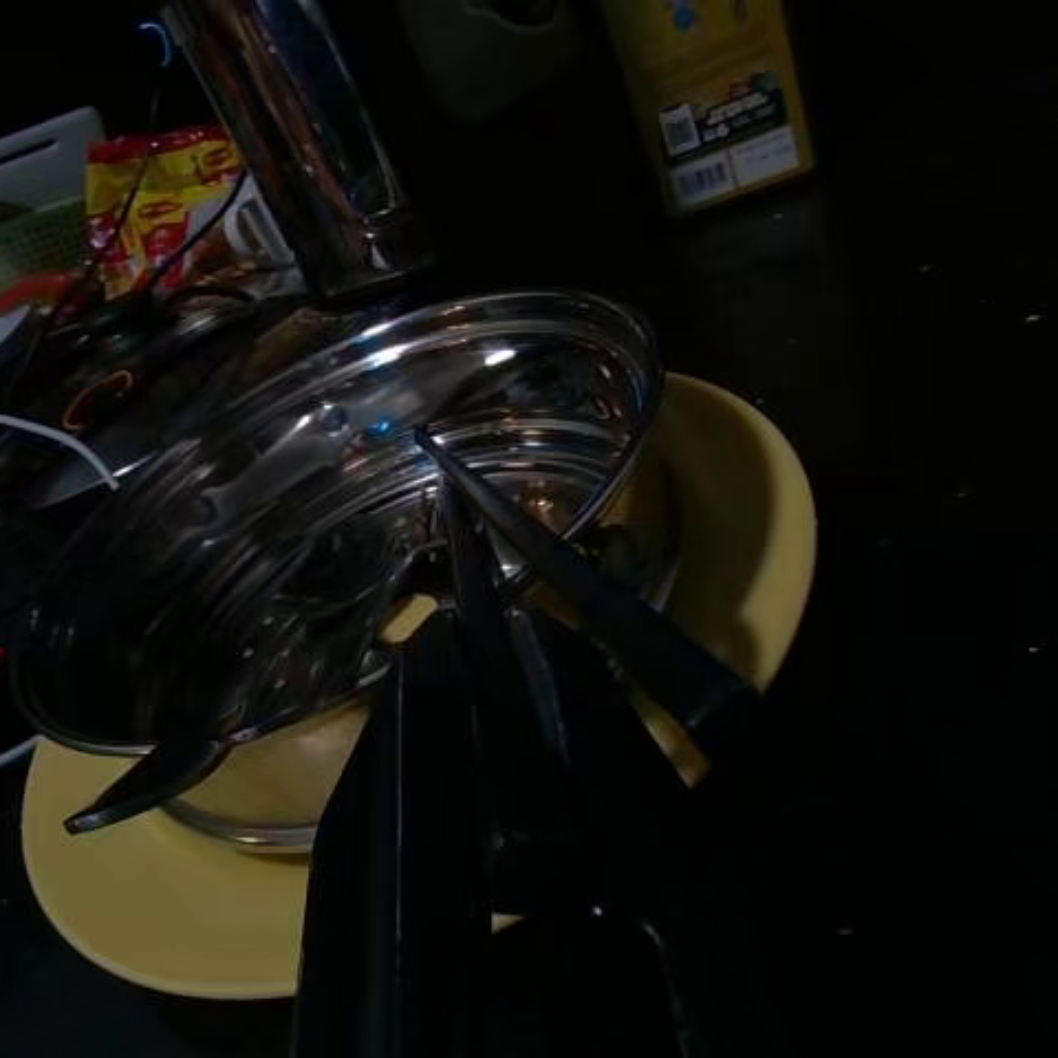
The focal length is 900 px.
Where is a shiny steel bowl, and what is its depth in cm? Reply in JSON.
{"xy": [203, 605], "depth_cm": 24.1}
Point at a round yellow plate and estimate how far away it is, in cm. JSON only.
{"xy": [179, 913], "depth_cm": 17.7}
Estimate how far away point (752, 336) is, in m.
0.294
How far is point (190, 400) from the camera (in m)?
0.455
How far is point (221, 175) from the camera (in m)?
0.648
